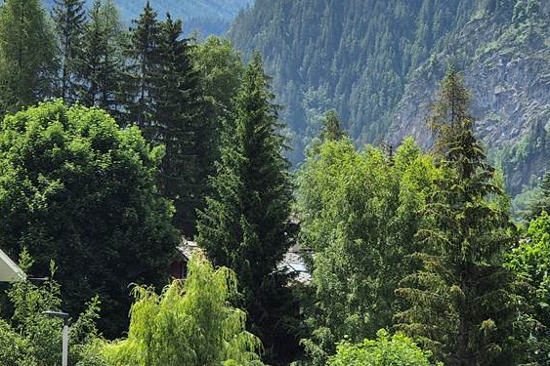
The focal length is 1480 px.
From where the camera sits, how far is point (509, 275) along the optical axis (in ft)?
240

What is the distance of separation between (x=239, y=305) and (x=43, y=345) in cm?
2344

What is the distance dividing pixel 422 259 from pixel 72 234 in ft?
58.2

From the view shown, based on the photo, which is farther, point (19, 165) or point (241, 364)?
point (19, 165)

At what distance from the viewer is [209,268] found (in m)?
66.1

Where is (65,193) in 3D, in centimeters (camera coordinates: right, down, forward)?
(-1075, 56, 7597)

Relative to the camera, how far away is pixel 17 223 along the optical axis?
75.5 metres

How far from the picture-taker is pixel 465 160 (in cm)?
7581

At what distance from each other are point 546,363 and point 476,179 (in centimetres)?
1178

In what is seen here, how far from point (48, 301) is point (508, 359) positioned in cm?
2444

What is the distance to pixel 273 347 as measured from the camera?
78.9m

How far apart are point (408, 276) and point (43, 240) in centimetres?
1845

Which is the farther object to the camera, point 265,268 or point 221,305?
point 265,268

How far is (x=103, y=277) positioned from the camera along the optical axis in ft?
249

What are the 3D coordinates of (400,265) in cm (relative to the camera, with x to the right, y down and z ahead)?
(659, 436, 7854)

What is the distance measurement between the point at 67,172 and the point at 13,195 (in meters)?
3.04

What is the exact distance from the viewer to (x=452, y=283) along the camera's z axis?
73.1 meters

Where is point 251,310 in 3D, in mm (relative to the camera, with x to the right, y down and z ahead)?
(-1247, 6756, 78734)

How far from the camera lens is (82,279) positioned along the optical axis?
74.4m

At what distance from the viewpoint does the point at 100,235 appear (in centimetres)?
7663
